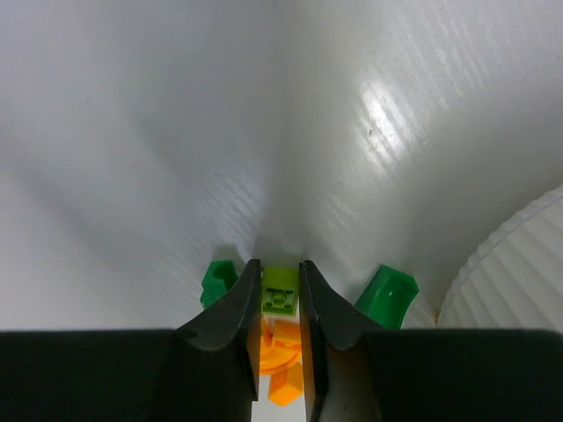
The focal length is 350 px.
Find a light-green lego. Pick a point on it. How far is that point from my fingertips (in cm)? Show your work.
Where the fingertips would meet: at (281, 265), depth: about 14.9 cm
Light-green lego: at (280, 281), depth: about 14.3 cm
Forward = object depth - fingertip depth = 14.3 - 14.9 = -0.6 cm
Right of the fingertips: about 0.0 cm
Down from the fingertips: about 0.6 cm
Straight-line distance = sqrt(forward^2 + right^2 + down^2) = sqrt((-0.6)^2 + 0.0^2 + 0.6^2) = 0.8 cm
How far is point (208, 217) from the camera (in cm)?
14.2
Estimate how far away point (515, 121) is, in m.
0.117
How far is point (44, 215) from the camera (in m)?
0.147
